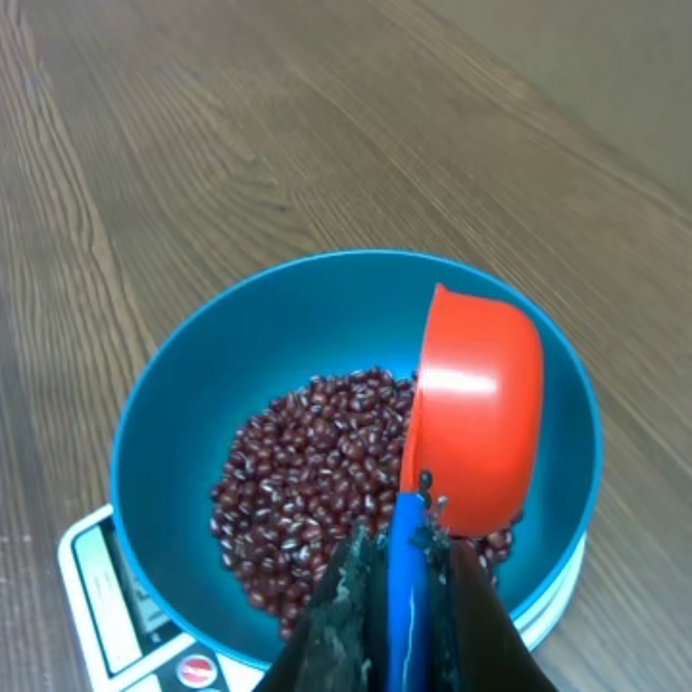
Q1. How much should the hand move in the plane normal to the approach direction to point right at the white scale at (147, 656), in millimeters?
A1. 112 mm left, 146 mm down

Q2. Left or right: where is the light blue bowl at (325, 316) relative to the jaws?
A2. left

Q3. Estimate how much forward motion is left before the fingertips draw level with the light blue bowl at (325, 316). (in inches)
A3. 7.6 in

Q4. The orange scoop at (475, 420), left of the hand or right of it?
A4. right

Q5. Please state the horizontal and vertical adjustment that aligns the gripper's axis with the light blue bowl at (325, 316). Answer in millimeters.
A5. 47 mm left, 36 mm down

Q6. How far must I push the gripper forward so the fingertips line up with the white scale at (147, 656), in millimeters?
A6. 101 mm

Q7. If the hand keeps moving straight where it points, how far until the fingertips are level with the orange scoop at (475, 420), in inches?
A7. 1.8 in

